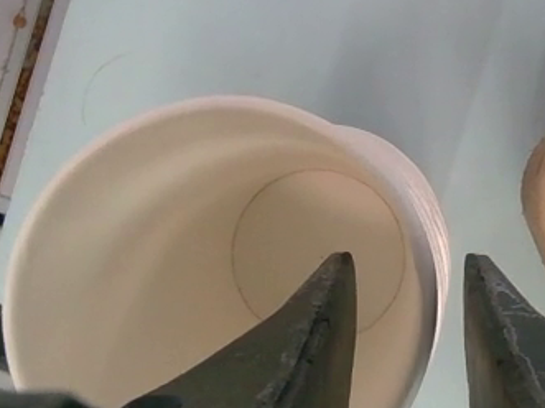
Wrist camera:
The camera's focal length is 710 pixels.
more distant of the surface at (531, 375) / the surface at (147, 191) - The surface at (147, 191).
farther one between the surface at (211, 384) and the surface at (17, 120) - The surface at (17, 120).
the surface at (27, 387) depth value - 15.6 centimetres.
Euclidean distance the surface at (507, 122) to the surface at (531, 375) - 31.0 centimetres.
depth to the surface at (507, 122) - 36.7 centimetres.
depth reading for the surface at (526, 86) - 36.4 centimetres.
